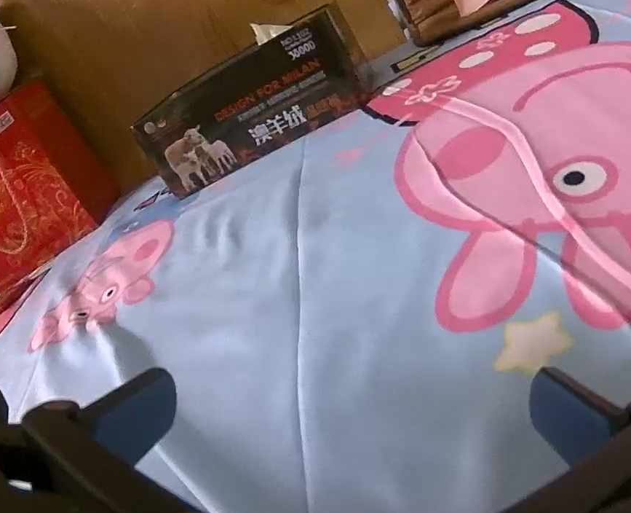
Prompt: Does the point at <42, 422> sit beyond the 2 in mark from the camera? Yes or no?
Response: yes

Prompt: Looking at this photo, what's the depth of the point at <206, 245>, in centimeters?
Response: about 35.8 cm

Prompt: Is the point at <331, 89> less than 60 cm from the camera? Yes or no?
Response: yes

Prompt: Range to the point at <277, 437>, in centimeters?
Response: about 19.2 cm

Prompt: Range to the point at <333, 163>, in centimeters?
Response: about 34.9 cm

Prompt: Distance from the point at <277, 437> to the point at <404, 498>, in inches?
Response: about 2.3 in

